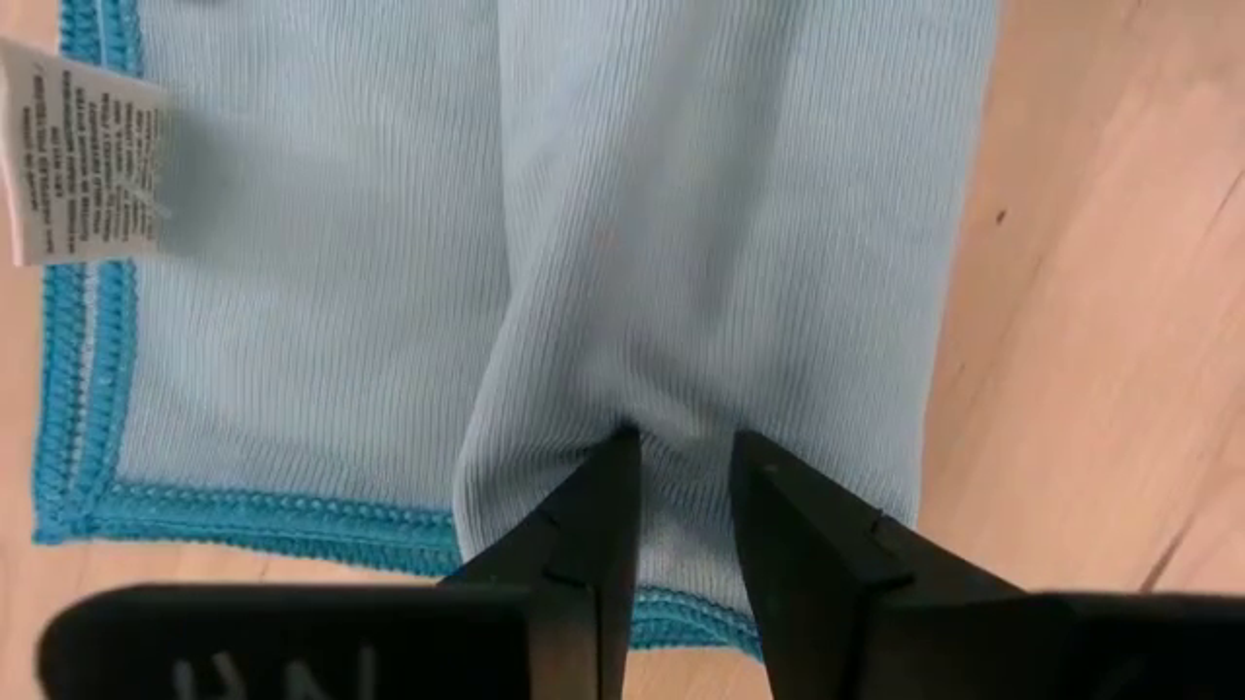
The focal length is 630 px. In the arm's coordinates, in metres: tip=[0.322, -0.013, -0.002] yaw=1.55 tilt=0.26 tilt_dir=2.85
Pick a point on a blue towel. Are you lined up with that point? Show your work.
Blue towel: at (559, 220)
Spot straight below the gripper: (686, 466)
Error right in the image ≈ -0.021 m
Error up in the image ≈ 0.042 m
Image right, in the arm's axes = (cos(yaw), sin(yaw)) = (cos(1.55), sin(1.55)) = (0.021, 1.000)
Image up, in the arm's axes = (-sin(yaw), cos(yaw)) = (-1.000, 0.021)
Move = error right × image right + error up × image up = -0.021 × (0.021, 1.000) + 0.042 × (-1.000, 0.021) = (-0.042, -0.020) m
Target = tip + move = (0.322, -0.013) + (-0.042, -0.020) = (0.280, -0.033) m
Length of the move = √((-0.042)² + (-0.020)²) = 0.047 m
Lined up (within 0.02 m)? 0.047 ≥ 0.02, so no
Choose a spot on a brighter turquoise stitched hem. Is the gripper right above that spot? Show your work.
Brighter turquoise stitched hem: at (374, 535)
Spot straight below the gripper: (686, 466)
Error right in the image ≈ -0.055 m
Error up in the image ≈ -0.012 m
Image right, in the arm's axes = (cos(yaw), sin(yaw)) = (cos(1.55), sin(1.55)) = (0.021, 1.000)
Image up, in the arm's axes = (-sin(yaw), cos(yaw)) = (-1.000, 0.021)
Move = error right × image right + error up × image up = -0.055 × (0.021, 1.000) + (-0.012) × (-1.000, 0.021) = (0.011, -0.055) m
Target = tip + move = (0.322, -0.013) + (0.011, -0.055) = (0.333, -0.068) m
Length of the move = √(0.011² + (-0.055)²) = 0.056 m
Lined up (within 0.02 m)? 0.056 ≥ 0.02, so no
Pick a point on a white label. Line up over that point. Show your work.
White label: at (84, 115)
Spot straight below the gripper: (686, 466)
Error right in the image ≈ -0.090 m
Error up in the image ≈ 0.056 m
Image right, in the arm's axes = (cos(yaw), sin(yaw)) = (cos(1.55), sin(1.55)) = (0.021, 1.000)
Image up, in the arm's axes = (-sin(yaw), cos(yaw)) = (-1.000, 0.021)
Move = error right × image right + error up × image up = -0.090 × (0.021, 1.000) + 0.056 × (-1.000, 0.021) = (-0.058, -0.089) m
Target = tip + move = (0.322, -0.013) + (-0.058, -0.089) = (0.264, -0.102) m
Length of the move = √((-0.058)² + (-0.089)²) = 0.106 m
Lined up already (within 0.02 m)? 0.106 ≥ 0.02, so no
